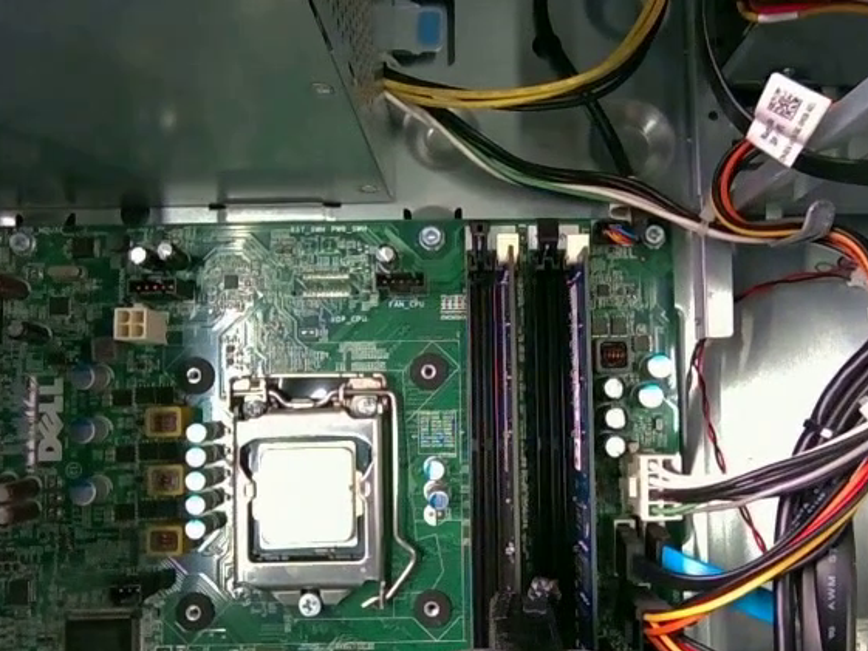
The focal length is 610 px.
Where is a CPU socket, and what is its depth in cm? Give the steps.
Position in the image: (311, 455)
Edge pixels: (312, 375), (317, 589)
Size in the image = sqrt((317 - 312)**2 + (589 - 375)**2) = 214 px
Real size ~ 6.6 cm
Distance = focal length * real size / size in the image = 610 * 6.6 / 214 = 18.8 cm
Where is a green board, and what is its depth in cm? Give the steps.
Position in the image: (288, 300)
Edge pixels: (41, 479), (467, 472)
Size in the image = sqrt((467 - 41)**2 + (479 - 472)**2) = 426 px
Real size ~ 13.6 cm
Distance = focal length * real size / size in the image = 610 * 13.6 / 426 = 19.5 cm
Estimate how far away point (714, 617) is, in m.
0.206
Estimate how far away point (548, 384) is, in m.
0.190
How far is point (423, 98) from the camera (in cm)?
18.4
